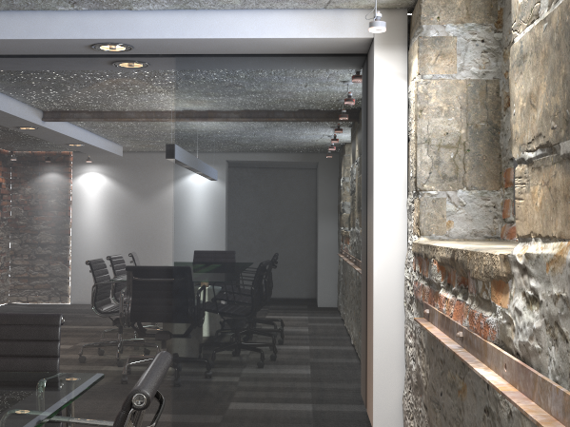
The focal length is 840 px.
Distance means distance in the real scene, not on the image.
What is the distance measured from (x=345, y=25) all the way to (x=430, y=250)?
4.50 feet

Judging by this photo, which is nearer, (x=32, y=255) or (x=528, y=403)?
(x=528, y=403)

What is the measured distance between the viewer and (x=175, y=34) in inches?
156

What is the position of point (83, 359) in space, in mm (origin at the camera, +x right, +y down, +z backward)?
(-1047, 754, -4364)

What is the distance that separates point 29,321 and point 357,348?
2.01m

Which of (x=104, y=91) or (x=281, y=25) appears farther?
(x=104, y=91)

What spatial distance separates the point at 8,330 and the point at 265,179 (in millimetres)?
1881

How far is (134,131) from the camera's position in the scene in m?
4.37

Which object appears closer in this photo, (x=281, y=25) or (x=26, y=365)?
(x=26, y=365)

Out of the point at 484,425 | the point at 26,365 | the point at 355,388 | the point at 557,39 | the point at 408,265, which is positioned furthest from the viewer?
the point at 355,388

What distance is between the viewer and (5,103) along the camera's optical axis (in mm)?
4391

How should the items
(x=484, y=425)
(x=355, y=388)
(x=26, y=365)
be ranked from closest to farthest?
(x=484, y=425)
(x=26, y=365)
(x=355, y=388)

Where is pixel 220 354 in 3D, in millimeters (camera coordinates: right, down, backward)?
(-332, 719, -4323)

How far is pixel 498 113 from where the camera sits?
3596 mm

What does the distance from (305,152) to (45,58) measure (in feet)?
4.79

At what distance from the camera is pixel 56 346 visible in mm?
2701

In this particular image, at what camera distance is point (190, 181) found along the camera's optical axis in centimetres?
434

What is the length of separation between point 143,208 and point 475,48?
1854 millimetres

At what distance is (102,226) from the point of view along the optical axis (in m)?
4.37

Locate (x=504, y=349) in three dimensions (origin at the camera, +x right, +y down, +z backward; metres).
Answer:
(0.52, 0.32, -2.03)

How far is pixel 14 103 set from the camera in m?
4.39

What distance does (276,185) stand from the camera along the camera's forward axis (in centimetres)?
433

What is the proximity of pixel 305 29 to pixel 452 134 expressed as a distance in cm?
88
